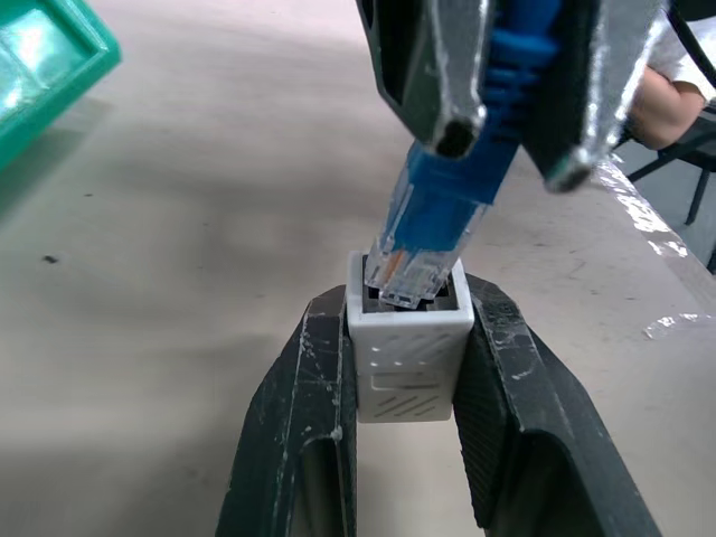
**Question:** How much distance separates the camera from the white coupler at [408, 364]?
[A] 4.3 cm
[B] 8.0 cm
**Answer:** B

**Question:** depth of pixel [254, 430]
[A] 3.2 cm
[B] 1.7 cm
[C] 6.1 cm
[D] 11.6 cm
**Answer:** C

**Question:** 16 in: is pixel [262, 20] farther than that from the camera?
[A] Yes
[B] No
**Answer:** B

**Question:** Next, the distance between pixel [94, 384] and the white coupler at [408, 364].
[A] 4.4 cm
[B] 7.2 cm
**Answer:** B

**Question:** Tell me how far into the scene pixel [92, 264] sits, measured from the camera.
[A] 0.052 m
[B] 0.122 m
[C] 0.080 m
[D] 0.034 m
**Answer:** B

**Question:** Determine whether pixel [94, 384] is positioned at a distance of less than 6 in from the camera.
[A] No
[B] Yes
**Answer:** B

